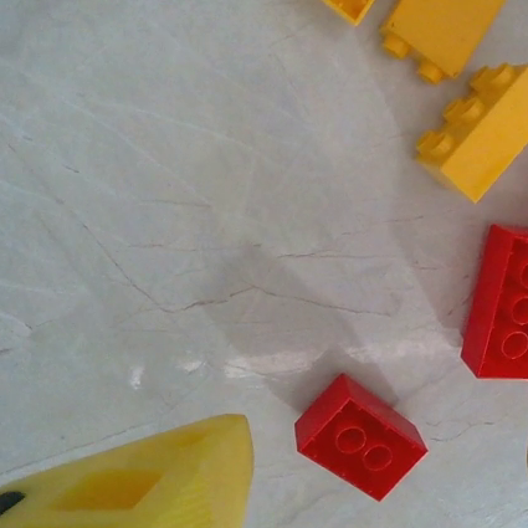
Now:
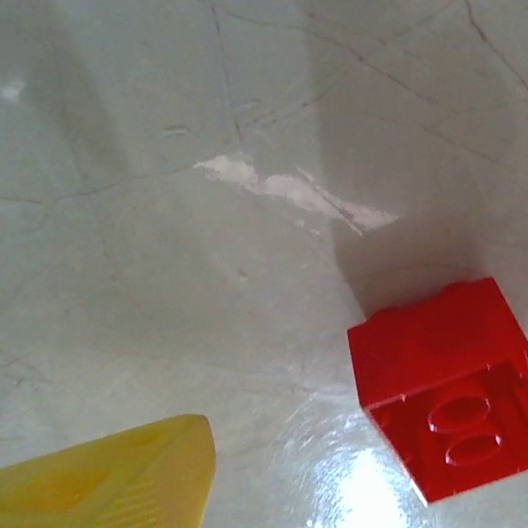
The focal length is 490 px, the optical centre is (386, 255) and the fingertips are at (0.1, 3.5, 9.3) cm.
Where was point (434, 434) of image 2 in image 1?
[347, 455]
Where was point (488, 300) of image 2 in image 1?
[341, 382]
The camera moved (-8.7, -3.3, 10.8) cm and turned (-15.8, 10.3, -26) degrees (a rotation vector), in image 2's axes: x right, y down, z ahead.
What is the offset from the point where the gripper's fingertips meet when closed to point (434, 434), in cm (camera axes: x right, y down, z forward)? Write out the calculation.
Match in image 1: (347, 455)
Lens distortion: small
With the camera's turn undone = (347, 455) rotated by (15.8, -10.3, 26) degrees = (210, 264)
Parallax in x = 210 - 434 = -224 px
Pixels from centre = 210 - 386 = -176 px
Depth = (focal length * move right - pixels from centre * move ahead) / parallax = (490 * (-8.7) - (-176) * 10.8) / (-224) = (-4263 - (-1900.8)) / (-224) = -2362.2 / (-224) = 10.5 cm
Right of the camera = (x - centre x) * depth / focal length = (434 - 386) * 10.5 / 490 = 1.0 cm
Down from the camera = (y - centre y) * depth / focal length = (434 - 255) * 10.5 / 490 = 3.8 cm
From the fingertips = (right, down, depth) - fingertips = (1.0, 3.8, 10.5) - (0.1, 3.5, 9.3) = (0.9, 0.3, 1.2) cm
Between the fingers? maybe
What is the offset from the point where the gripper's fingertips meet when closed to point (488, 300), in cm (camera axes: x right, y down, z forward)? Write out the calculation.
Match in image 1: (341, 382)
Lens distortion: small
With the camera's turn undone = (341, 382) rotated by (15.8, -10.3, 26) degrees = (232, 198)
Parallax in x = 232 - 488 = -256 px
Pixels from centre = 232 - 386 = -154 px
Depth = (focal length * move right - pixels from centre * move ahead) / parallax = (490 * (-8.7) - (-154) * 10.8) / (-256) = (-4263 - (-1663.2)) / (-256) = -2599.8 / (-256) = 10.2 cm
Right of the camera = (x - centre x) * depth / focal length = (488 - 386) * 10.2 / 490 = 2.1 cm
Down from the camera = (y - centre y) * depth / focal length = (300 - 255) * 10.2 / 490 = 0.9 cm
From the fingertips = (right, down, depth) - fingertips = (2.1, 0.9, 10.2) - (0.1, 3.5, 9.3) = (2.0, -2.6, 0.9) cm
Between the fingers? no
